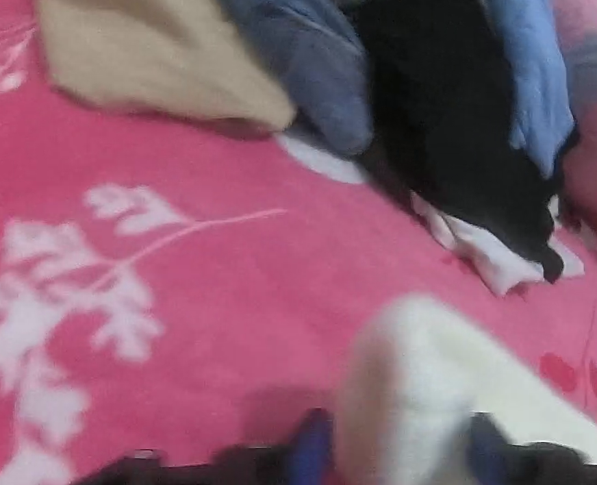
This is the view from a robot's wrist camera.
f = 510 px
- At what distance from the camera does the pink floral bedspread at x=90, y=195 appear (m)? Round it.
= 0.21
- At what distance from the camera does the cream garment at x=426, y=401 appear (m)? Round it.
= 0.13
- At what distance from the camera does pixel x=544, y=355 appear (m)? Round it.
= 0.34
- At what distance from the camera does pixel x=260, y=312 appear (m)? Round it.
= 0.22
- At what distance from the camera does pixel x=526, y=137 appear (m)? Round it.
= 0.44
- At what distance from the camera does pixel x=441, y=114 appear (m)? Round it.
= 0.37
